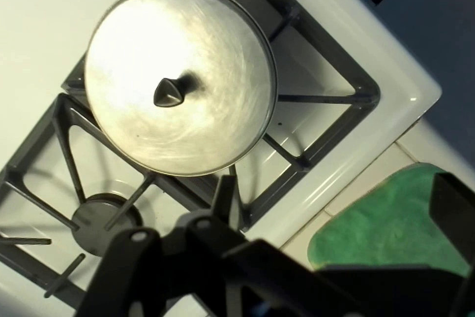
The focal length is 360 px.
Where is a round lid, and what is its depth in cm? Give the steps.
Location: (182, 79)
Edge pixels: (110, 8), (250, 149)
Size in the image = √((250 - 110)² + (149 - 8)²) = 199 px
Actual size ≈ 15.8 cm
Depth = focal length × actual size / size in the image = 360 × 15.8 / 199 = 28.6 cm
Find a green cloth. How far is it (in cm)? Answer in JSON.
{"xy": [383, 232], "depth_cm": 43.4}
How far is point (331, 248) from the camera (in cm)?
44.0
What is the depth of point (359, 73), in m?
0.398
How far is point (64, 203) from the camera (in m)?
0.450
